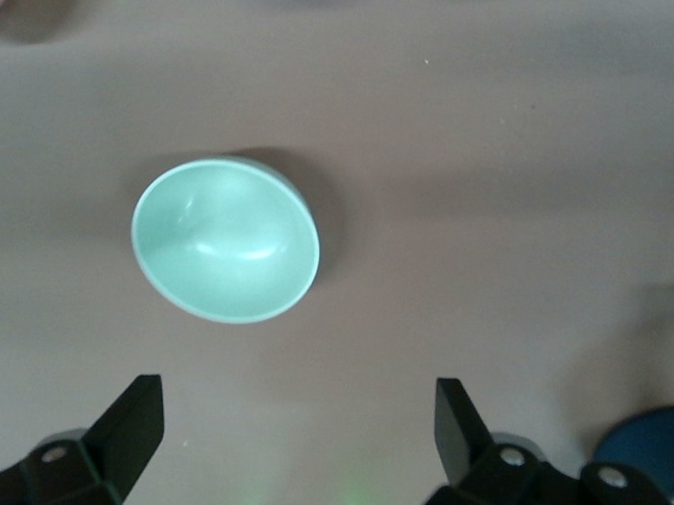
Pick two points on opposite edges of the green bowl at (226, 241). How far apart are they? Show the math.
Physical size ≈ 13.5 cm
Edges: (132, 240), (318, 240)
Size in pixels = 318 - 132 = 186 px
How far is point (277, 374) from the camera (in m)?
0.464
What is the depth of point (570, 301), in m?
0.407
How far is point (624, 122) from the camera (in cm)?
33.2
